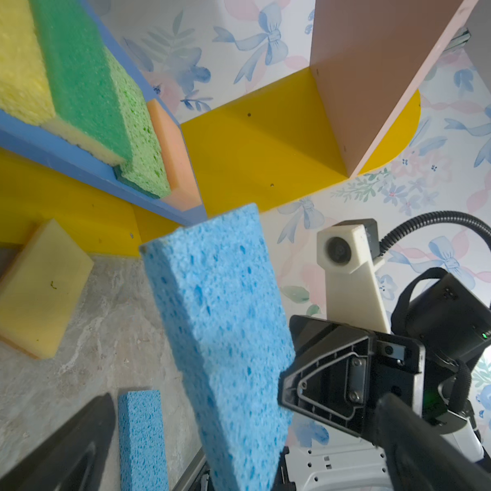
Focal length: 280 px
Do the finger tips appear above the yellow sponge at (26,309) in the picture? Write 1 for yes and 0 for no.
0
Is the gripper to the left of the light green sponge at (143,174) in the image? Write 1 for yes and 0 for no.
0
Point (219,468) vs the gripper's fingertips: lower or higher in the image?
Lower
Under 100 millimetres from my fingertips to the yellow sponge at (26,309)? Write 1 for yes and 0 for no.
0
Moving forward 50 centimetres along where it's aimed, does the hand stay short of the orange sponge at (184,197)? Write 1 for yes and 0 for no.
0
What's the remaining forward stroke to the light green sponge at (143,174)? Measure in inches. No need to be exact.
7 inches
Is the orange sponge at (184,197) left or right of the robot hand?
Left
